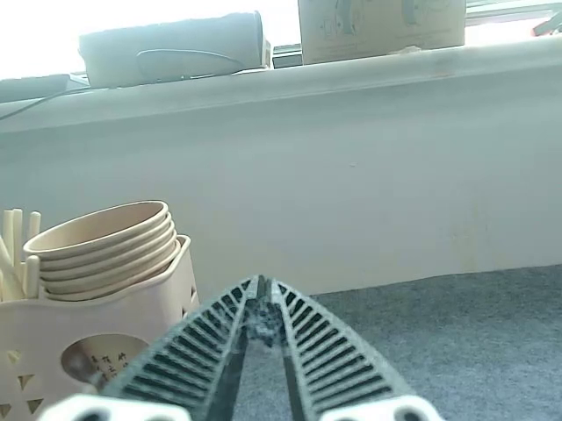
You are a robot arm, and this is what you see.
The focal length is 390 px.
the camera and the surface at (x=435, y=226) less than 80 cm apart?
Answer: yes
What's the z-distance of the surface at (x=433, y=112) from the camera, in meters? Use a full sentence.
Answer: Measured from the camera, the surface at (x=433, y=112) is 0.442 m away.
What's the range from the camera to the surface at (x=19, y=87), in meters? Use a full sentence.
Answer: The range from the camera to the surface at (x=19, y=87) is 0.418 m.
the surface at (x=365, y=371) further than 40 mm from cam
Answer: yes
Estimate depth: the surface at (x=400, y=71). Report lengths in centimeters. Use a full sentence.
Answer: The camera sees the surface at (x=400, y=71) at a depth of 41.7 cm.
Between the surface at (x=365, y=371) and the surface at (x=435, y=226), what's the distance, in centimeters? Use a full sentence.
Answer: The surface at (x=435, y=226) lies at a distance from the surface at (x=365, y=371) of about 42.5 cm.
